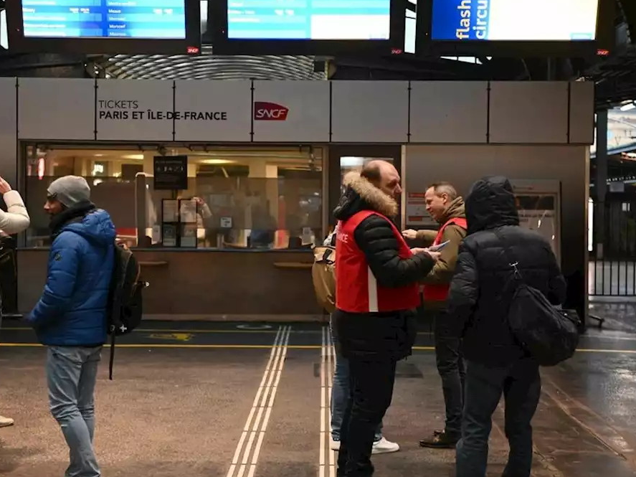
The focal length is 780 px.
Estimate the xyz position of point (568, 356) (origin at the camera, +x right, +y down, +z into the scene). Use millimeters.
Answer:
(1202, 567, 3767)

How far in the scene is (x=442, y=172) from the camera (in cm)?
1096

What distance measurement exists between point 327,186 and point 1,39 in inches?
585

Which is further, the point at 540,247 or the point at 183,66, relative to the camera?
the point at 183,66

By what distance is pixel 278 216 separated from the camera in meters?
11.5

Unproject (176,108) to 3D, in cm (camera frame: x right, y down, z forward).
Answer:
(-198, -182, 1081)

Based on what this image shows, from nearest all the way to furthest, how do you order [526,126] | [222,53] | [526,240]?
[526,240]
[222,53]
[526,126]

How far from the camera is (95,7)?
8.01 m

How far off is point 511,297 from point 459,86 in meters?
7.69

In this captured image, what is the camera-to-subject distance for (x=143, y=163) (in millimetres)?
11316

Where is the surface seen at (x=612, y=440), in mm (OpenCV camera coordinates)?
(2106, 1446, 5642)

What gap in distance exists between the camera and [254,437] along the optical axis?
5516 mm

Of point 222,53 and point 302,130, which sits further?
point 302,130

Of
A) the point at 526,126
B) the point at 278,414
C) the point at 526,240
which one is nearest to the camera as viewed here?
the point at 526,240

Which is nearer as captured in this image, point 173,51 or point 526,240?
point 526,240

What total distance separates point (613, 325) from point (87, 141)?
7.99 metres

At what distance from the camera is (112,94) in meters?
10.8

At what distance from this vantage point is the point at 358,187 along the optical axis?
164 inches

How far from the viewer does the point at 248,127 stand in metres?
10.9

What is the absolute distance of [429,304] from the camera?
17.3 feet

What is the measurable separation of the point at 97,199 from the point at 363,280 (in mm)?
8070

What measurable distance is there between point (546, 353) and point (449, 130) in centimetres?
756

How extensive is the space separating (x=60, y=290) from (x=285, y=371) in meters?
4.25
